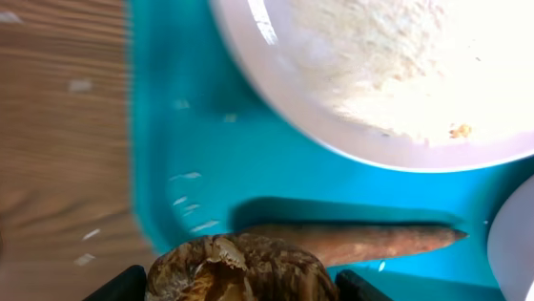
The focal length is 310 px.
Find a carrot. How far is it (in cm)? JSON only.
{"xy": [343, 244], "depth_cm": 16.8}
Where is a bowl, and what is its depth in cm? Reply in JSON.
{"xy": [253, 20], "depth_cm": 12.6}
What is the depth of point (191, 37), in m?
0.14
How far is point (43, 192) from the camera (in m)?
0.19
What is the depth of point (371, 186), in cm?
16.3
